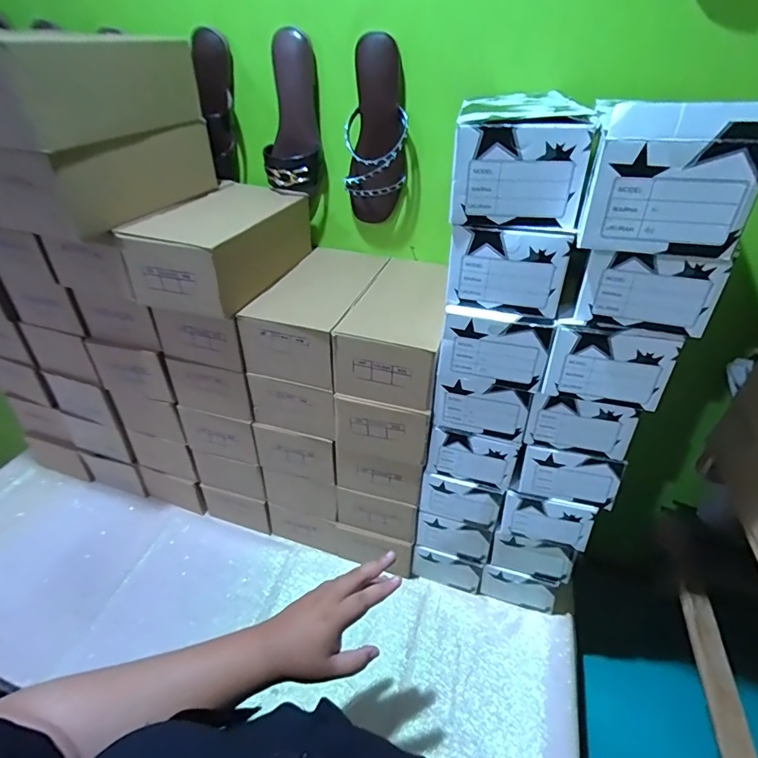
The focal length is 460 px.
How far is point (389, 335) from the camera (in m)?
0.646
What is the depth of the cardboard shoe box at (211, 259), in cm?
68.3
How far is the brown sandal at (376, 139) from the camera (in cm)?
67.1
